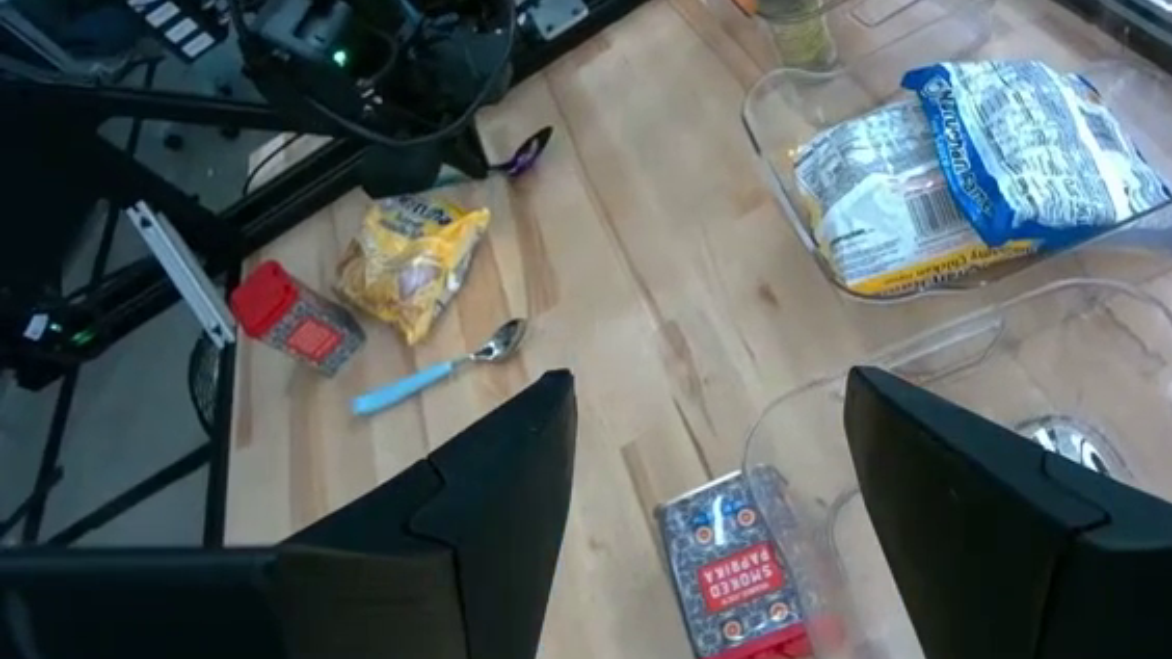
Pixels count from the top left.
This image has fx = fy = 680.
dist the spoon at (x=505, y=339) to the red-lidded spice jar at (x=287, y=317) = 0.168 metres
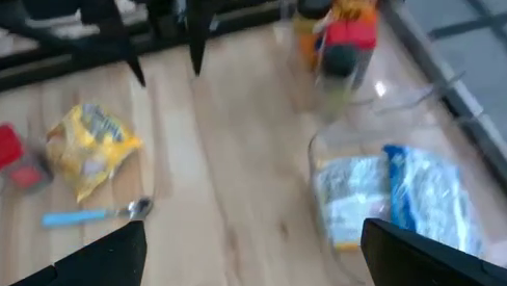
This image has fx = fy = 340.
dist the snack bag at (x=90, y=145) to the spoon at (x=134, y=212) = 0.113 metres
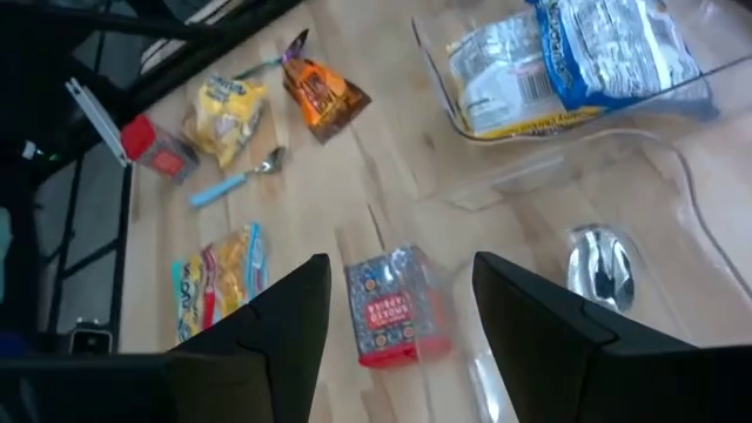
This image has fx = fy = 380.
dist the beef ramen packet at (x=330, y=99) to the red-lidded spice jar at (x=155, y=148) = 0.237 metres
